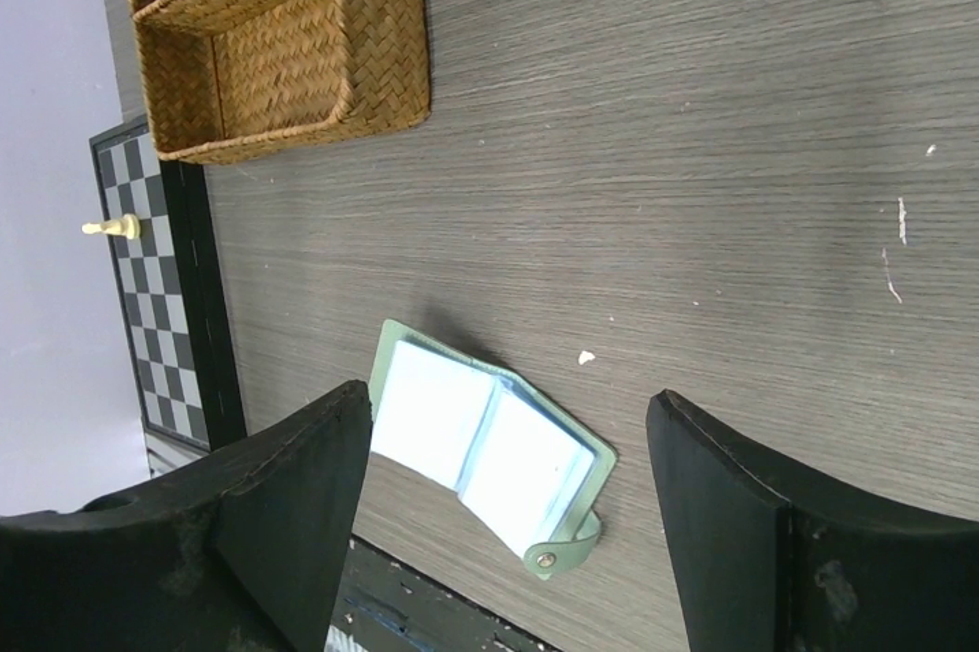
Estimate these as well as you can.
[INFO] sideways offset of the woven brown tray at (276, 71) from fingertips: 6.9 inches to the left
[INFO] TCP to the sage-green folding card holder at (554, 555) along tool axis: 1.0 inches
